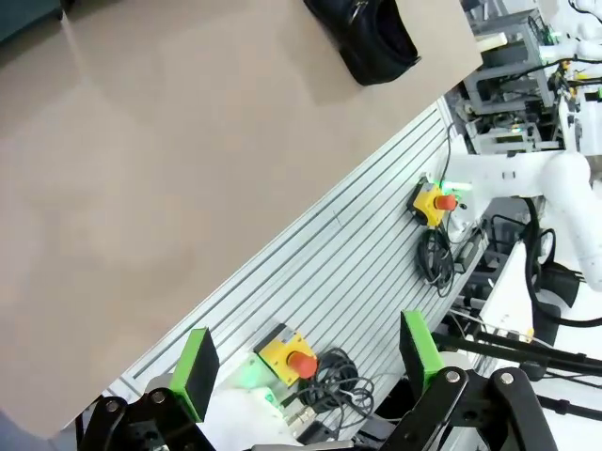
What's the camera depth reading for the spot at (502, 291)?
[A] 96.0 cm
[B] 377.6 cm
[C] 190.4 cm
[A]

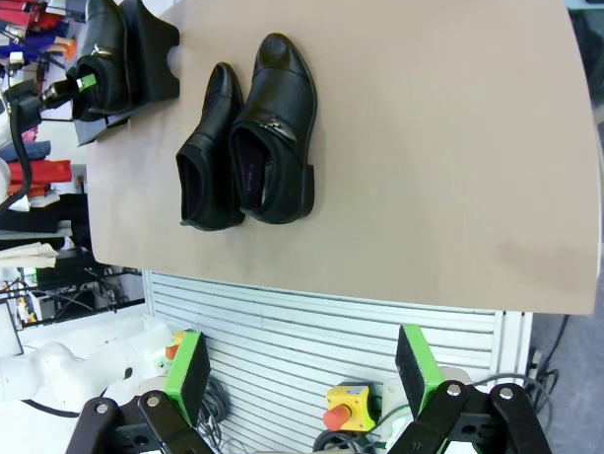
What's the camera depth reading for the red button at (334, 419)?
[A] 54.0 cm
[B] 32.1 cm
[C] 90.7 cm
[A]

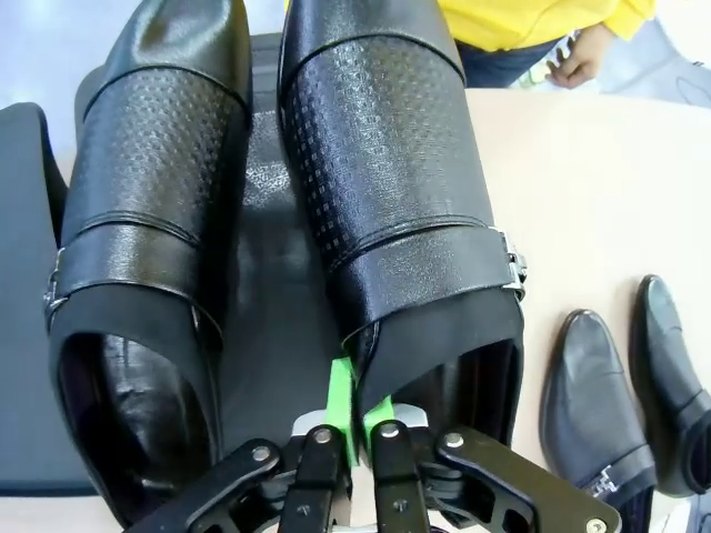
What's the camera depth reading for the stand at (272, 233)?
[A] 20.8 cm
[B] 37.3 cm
[A]

